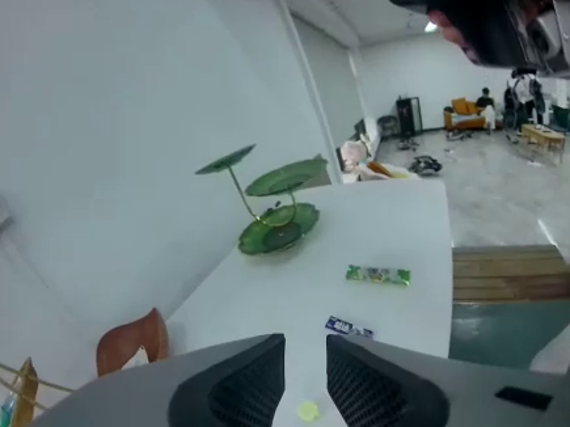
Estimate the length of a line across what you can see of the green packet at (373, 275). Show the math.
Physical span: about 11.9 cm
Endpoints: (346, 273), (410, 278)
Apparent span = sqrt((410 - 346)^2 + (278 - 273)^2) = 64 px
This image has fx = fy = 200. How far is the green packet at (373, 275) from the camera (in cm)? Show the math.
Depth = focal length * physical span / apparent span = 200 * 11.9 / 64 = 37.2 cm
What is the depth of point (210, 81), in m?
0.660
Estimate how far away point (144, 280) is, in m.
0.487
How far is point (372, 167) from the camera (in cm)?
249.0
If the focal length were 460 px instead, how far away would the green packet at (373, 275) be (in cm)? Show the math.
Depth = focal length * physical span / apparent span = 460 * 11.9 / 64 = 85.5 cm
